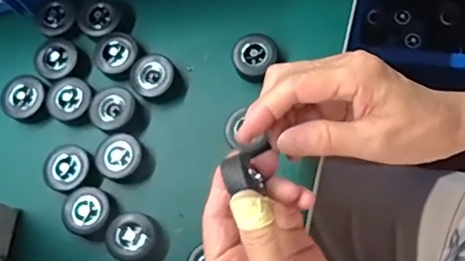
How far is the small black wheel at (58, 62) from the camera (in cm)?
44.2
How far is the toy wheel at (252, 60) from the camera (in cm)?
43.1
